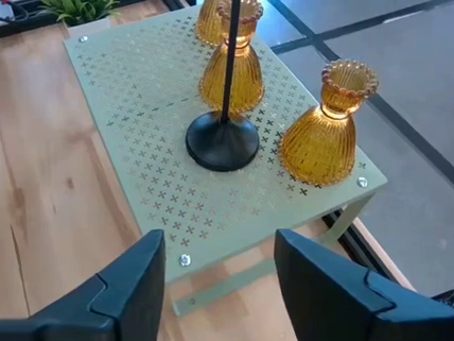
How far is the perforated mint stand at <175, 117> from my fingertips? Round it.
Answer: About 26 centimeters
